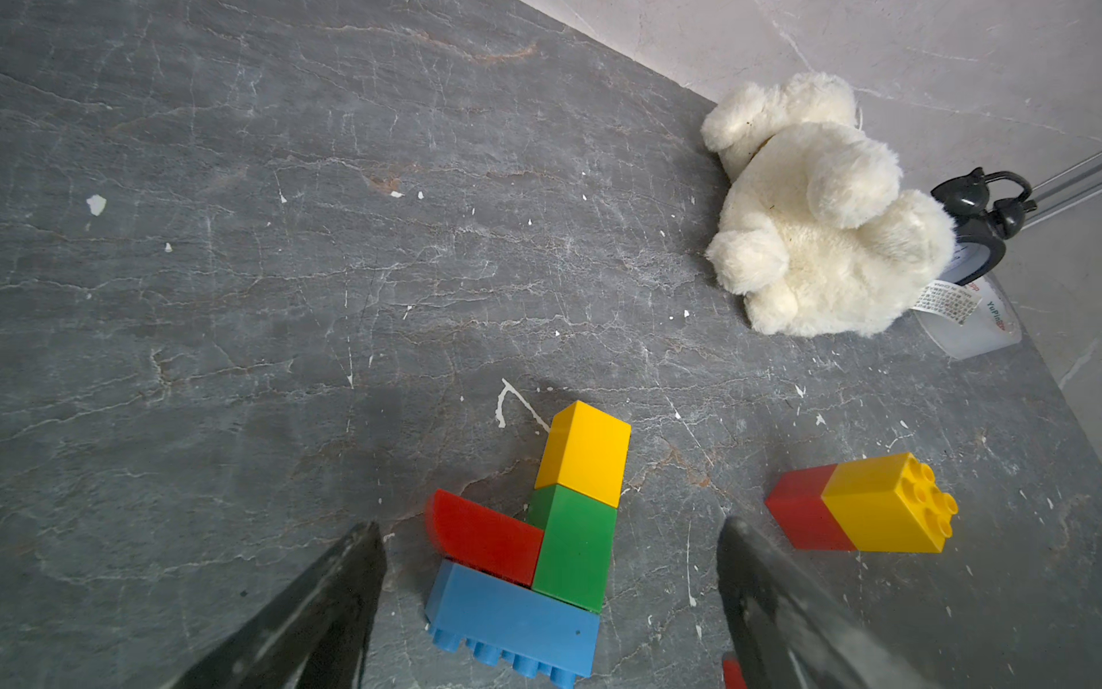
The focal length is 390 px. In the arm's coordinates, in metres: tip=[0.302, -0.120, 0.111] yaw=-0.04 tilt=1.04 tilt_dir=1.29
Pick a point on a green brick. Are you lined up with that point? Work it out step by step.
Green brick: at (575, 520)
Going straight down, the gripper lands at: (485, 554)
Gap right in the image: about 0.039 m
Gap up in the image: about 0.013 m
Image right, in the arm's axes = (cos(yaw), sin(yaw)) = (cos(-0.04), sin(-0.04)) = (0.999, -0.040)
Image up, in the arm's axes = (-sin(yaw), cos(yaw)) = (0.040, 0.999)
Move = gap right * image right + gap up * image up = 0.039 * (0.999, -0.040) + 0.013 * (0.040, 0.999) = (0.039, 0.011) m
Target = tip + move = (0.302, -0.120) + (0.039, 0.011) = (0.341, -0.109) m
Length of the move = sqrt(0.039^2 + 0.011^2) = 0.041 m
Lined up (within 0.02 m)? 0.041 >= 0.02, so no
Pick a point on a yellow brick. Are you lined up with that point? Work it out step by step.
Yellow brick: at (583, 463)
Going straight down, the gripper lands at: (485, 554)
Gap right in the image: about 0.043 m
Gap up in the image: about 0.035 m
Image right, in the arm's axes = (cos(yaw), sin(yaw)) = (cos(-0.04), sin(-0.04)) = (0.999, -0.040)
Image up, in the arm's axes = (-sin(yaw), cos(yaw)) = (0.040, 0.999)
Move = gap right * image right + gap up * image up = 0.043 * (0.999, -0.040) + 0.035 * (0.040, 0.999) = (0.044, 0.033) m
Target = tip + move = (0.302, -0.120) + (0.044, 0.033) = (0.346, -0.087) m
Length of the move = sqrt(0.044^2 + 0.033^2) = 0.055 m
Lined up (within 0.02 m)? 0.055 >= 0.02, so no
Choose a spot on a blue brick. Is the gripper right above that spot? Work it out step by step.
Blue brick: at (522, 627)
Going straight down, the gripper lands at: (485, 554)
Gap right in the image: about 0.017 m
Gap up in the image: about -0.022 m
Image right, in the arm's axes = (cos(yaw), sin(yaw)) = (cos(-0.04), sin(-0.04)) = (0.999, -0.040)
Image up, in the arm's axes = (-sin(yaw), cos(yaw)) = (0.040, 0.999)
Move = gap right * image right + gap up * image up = 0.017 * (0.999, -0.040) + (-0.022) * (0.040, 0.999) = (0.016, -0.023) m
Target = tip + move = (0.302, -0.120) + (0.016, -0.023) = (0.318, -0.143) m
Length of the move = sqrt(0.016^2 + (-0.023)^2) = 0.028 m
Lined up (within 0.02 m)? 0.028 >= 0.02, so no
